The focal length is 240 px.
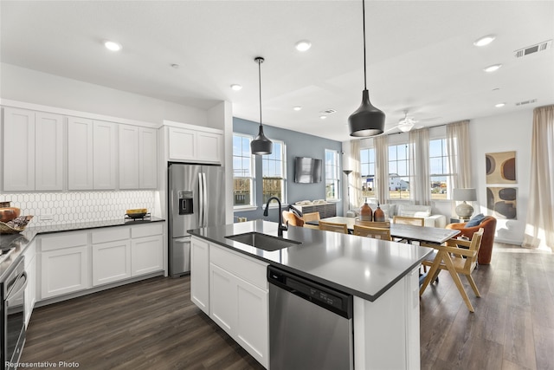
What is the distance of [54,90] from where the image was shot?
330 centimetres

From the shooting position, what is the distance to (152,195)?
13.4ft

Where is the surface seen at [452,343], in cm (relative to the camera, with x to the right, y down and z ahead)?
(149, 135, 207)

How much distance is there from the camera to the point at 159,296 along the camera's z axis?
3.03 meters

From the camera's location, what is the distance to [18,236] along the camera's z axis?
7.97 feet

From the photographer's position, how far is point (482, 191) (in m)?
5.86

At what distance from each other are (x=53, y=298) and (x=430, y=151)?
816 cm

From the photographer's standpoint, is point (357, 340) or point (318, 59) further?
point (318, 59)

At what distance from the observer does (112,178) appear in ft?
11.5

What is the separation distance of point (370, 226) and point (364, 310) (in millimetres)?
2202

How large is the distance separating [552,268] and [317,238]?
172 inches

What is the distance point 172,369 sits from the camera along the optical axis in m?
1.82

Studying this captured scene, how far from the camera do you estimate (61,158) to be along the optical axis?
3102 millimetres

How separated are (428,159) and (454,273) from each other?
192 inches

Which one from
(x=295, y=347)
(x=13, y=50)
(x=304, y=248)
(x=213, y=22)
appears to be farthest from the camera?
(x=13, y=50)

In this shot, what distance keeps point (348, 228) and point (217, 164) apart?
249 centimetres

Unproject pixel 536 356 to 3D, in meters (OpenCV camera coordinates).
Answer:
(2.03, 1.34, 1.91)

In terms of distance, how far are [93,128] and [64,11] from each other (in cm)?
158

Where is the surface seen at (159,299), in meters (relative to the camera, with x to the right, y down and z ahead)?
(-1.43, 1.39, 2.96)

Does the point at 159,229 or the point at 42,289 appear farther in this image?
the point at 159,229

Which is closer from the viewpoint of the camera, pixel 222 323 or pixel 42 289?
pixel 222 323

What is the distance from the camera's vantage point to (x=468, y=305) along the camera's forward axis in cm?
257

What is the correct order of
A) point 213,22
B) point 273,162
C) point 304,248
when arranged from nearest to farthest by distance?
1. point 304,248
2. point 213,22
3. point 273,162
